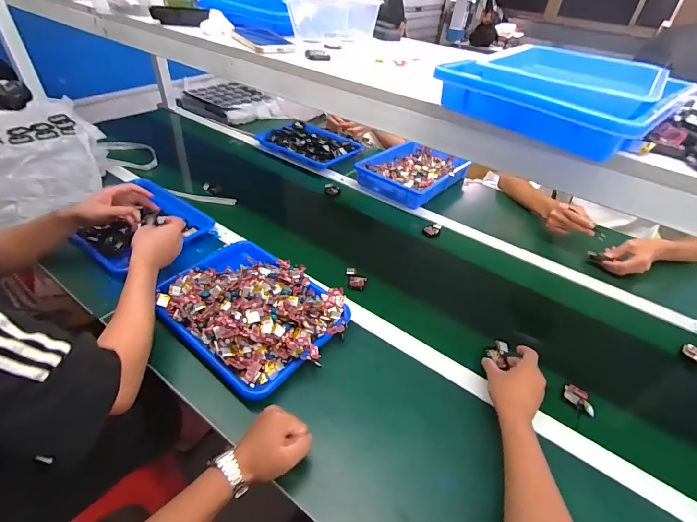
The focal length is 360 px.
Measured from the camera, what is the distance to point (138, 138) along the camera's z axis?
4.840ft

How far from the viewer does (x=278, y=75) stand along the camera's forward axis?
0.612 metres

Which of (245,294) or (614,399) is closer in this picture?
(245,294)

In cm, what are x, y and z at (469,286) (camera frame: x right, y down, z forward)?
(45.7, 9.7, 136.0)

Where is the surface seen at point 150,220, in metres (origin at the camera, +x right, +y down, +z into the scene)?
(-0.396, -0.081, 0.722)

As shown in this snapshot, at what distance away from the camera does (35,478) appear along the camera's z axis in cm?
60.5

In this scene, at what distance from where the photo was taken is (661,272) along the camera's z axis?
92.9 centimetres

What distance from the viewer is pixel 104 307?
0.715 metres

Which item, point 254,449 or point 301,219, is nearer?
point 254,449

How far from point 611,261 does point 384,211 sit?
574 millimetres

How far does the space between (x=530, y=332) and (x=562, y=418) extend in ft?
2.313

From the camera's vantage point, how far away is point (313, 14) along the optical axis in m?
0.665

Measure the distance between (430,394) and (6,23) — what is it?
55.56 inches

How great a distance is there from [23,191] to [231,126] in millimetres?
680

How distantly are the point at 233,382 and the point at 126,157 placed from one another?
0.900 meters

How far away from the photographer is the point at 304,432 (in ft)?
1.560

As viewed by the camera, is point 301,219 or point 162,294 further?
point 301,219

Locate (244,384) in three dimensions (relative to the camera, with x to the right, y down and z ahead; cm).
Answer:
(-16.3, 19.3, 56.4)

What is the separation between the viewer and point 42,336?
44.9 centimetres

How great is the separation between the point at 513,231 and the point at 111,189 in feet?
3.388

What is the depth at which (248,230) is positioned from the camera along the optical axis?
3.869 ft

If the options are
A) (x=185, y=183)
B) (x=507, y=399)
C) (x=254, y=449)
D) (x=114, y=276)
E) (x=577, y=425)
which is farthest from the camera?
(x=185, y=183)

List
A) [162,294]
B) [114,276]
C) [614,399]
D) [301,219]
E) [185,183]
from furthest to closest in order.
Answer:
[185,183], [301,219], [614,399], [114,276], [162,294]
